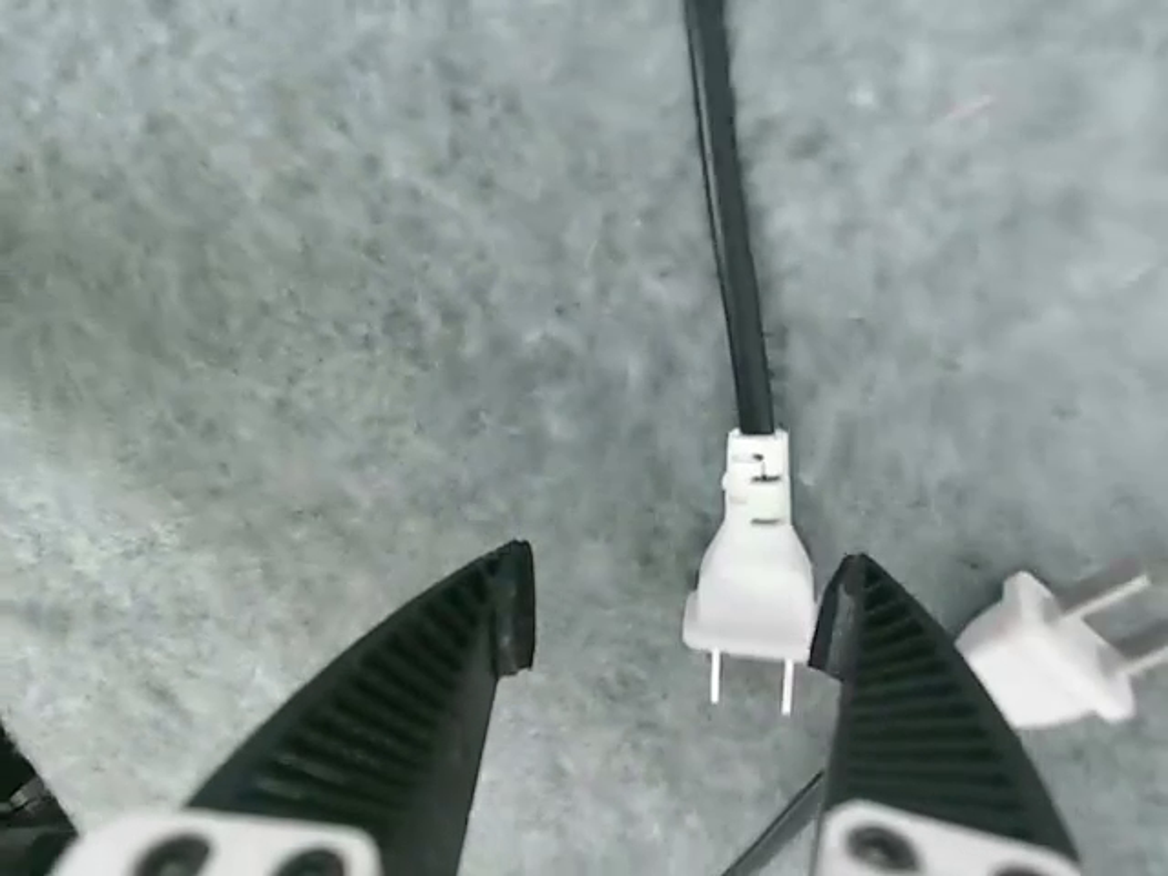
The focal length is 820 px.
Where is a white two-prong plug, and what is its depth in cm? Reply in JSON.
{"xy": [752, 584], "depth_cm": 13.8}
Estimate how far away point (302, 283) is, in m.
0.15
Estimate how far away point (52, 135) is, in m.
0.15
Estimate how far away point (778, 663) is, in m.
0.16
